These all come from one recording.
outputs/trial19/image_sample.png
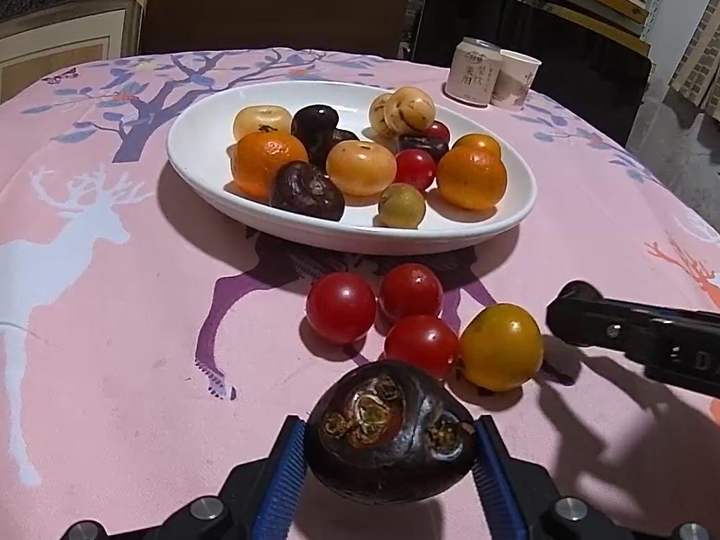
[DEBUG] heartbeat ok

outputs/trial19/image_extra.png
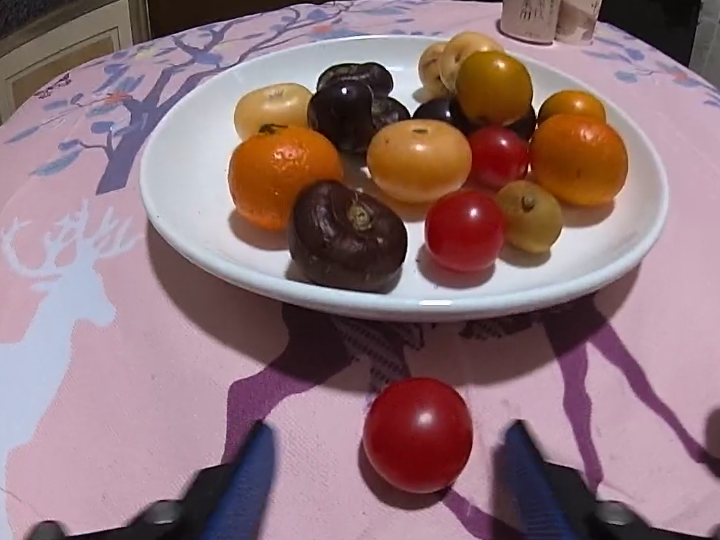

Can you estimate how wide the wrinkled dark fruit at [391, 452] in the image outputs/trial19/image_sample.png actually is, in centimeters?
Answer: ~4.2 cm
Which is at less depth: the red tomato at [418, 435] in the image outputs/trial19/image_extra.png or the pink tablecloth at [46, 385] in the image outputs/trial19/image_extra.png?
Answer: the red tomato
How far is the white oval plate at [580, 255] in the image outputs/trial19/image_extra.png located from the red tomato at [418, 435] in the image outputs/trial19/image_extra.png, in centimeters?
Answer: ~10.6 cm
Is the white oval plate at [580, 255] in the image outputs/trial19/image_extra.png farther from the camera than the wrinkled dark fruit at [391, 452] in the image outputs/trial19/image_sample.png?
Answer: yes
